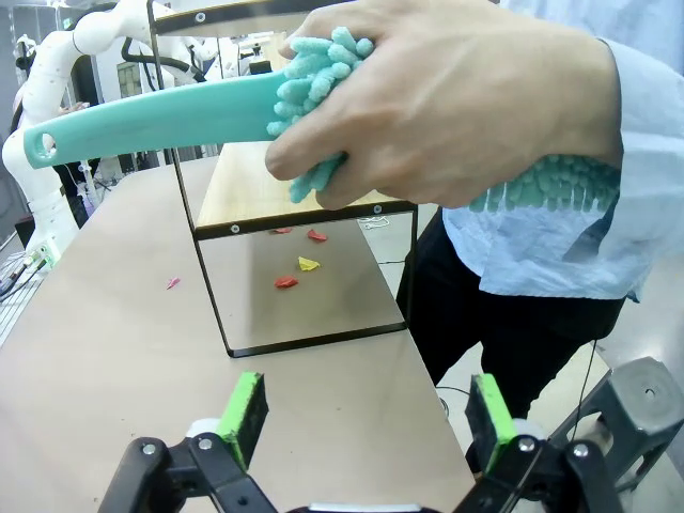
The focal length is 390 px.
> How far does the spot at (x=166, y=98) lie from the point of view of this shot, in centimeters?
15.1
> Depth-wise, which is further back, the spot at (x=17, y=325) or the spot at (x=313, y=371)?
spot at (x=17, y=325)
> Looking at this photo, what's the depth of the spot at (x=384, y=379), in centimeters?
36.0
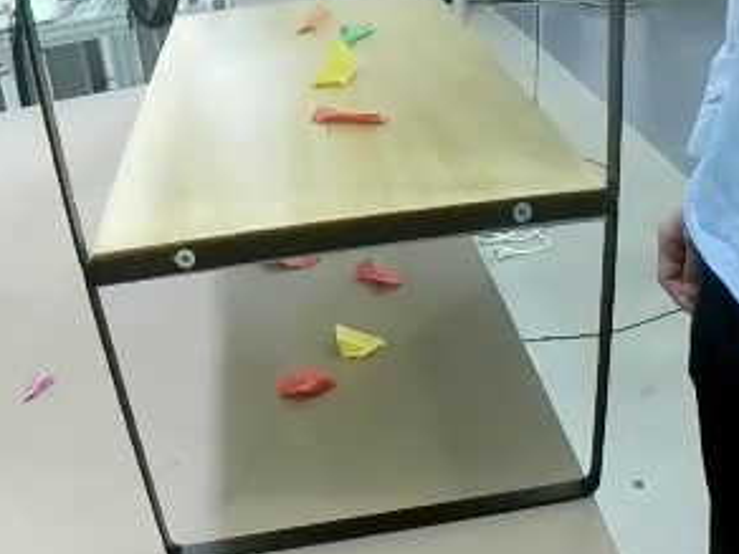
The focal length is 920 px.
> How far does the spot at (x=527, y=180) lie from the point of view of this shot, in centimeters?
36.3
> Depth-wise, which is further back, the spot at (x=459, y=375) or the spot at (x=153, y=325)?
spot at (x=153, y=325)
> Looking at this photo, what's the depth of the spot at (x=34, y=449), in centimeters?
52.9
